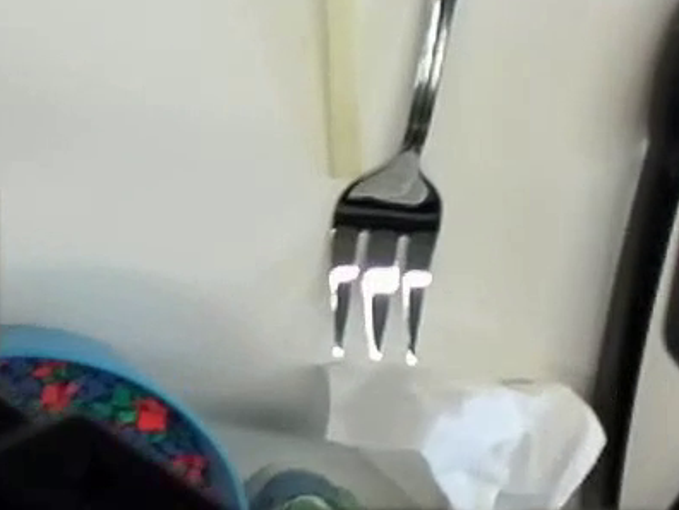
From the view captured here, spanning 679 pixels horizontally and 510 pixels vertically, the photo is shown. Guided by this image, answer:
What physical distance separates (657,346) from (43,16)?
28.9 cm

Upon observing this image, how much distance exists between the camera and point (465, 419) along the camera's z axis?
1.622ft

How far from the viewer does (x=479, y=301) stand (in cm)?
53.9

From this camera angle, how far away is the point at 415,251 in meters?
0.511

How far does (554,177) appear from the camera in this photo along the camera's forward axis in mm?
518

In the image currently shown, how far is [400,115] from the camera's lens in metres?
0.491

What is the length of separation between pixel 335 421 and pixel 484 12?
17.2cm

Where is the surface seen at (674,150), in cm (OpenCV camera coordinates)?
(12.2, -4.0, 50.0)

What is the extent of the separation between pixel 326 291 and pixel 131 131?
10.7cm

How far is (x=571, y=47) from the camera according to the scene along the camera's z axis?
0.492 m

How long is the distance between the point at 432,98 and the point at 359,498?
0.608ft

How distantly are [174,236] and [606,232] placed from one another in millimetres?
173

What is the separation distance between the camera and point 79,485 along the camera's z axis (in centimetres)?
9.1

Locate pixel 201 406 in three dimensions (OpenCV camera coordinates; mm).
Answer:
(-59, 63, 538)

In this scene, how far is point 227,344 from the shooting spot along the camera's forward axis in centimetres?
52.5

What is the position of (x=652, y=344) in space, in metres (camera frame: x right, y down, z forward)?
(0.125, 0.035, 0.558)

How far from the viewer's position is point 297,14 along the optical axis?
0.464 metres

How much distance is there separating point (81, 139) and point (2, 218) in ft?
0.150
